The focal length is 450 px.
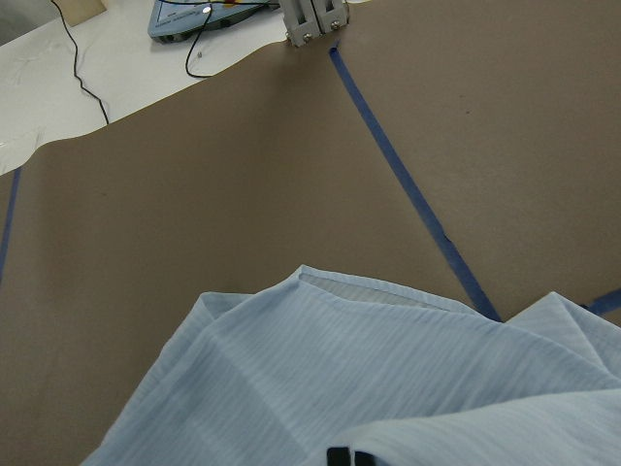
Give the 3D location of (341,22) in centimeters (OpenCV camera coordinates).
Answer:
(3.2, -22.5, 48.4)

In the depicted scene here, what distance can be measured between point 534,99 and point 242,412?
0.325 meters

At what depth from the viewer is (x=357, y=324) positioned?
298 mm

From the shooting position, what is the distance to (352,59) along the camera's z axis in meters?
0.463

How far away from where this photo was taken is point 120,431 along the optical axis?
0.309m

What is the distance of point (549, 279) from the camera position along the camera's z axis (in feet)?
0.917

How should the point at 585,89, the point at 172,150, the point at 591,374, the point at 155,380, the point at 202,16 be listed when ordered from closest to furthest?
the point at 591,374 → the point at 155,380 → the point at 585,89 → the point at 172,150 → the point at 202,16

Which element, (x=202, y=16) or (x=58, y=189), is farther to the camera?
(x=202, y=16)

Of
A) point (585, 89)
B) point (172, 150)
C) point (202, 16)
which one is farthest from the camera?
point (202, 16)

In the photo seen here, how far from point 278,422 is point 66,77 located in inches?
33.62

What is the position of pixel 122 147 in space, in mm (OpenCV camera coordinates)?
(-212, -95, 503)

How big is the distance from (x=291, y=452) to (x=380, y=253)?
5.67 inches

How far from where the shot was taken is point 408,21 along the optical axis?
46.9 cm

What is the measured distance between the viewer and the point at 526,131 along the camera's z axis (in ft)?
1.135

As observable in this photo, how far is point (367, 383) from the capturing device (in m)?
0.272

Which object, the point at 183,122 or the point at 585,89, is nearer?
the point at 585,89

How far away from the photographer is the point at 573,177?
311mm

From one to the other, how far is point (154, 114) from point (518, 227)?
410 mm

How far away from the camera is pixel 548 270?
0.928ft

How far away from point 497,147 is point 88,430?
1.213ft

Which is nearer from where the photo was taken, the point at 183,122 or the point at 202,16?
the point at 183,122

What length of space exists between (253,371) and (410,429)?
145 mm

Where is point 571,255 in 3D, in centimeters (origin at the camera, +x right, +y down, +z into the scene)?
(16.4, 1.5, 28.3)
